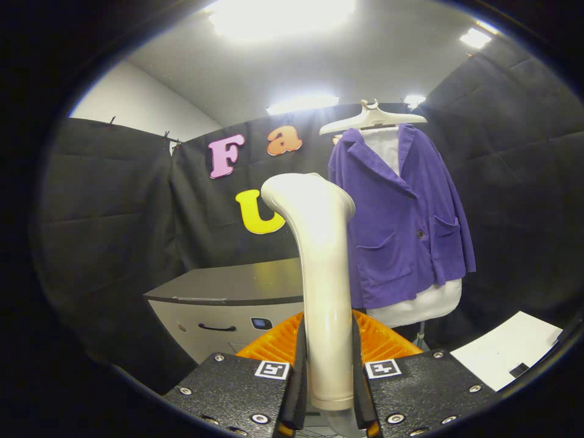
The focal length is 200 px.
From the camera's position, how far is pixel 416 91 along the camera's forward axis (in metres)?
2.15

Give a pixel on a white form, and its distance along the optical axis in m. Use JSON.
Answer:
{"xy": [425, 304], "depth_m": 0.424}

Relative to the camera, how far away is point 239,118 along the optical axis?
2.87 metres

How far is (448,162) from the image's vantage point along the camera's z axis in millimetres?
863

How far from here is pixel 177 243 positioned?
3.749 ft

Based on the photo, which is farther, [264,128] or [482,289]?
[264,128]

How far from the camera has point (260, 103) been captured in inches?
100.37

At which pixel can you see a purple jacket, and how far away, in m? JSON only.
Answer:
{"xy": [407, 225], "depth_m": 0.477}

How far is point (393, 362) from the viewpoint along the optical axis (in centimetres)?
5.4

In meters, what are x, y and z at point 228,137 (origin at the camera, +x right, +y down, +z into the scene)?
(-0.464, -0.642, 1.239)

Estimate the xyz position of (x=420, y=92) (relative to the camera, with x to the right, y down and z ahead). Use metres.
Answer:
(1.982, -2.538, 2.154)

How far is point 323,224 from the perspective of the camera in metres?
0.14

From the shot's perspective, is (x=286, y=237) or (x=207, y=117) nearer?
(x=286, y=237)

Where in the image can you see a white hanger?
(372, 118)

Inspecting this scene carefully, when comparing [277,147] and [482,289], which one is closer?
[482,289]

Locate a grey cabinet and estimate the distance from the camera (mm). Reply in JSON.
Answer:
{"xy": [224, 304], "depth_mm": 380}

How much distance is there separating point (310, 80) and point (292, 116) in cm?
163.5

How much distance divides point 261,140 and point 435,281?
128.2cm

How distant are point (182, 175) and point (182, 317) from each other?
1.11 meters

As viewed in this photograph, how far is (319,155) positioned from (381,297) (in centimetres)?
98.8

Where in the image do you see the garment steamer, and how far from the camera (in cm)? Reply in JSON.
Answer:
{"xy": [322, 267], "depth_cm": 12.4}

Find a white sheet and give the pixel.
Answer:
(507, 350)

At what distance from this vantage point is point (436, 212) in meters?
0.45
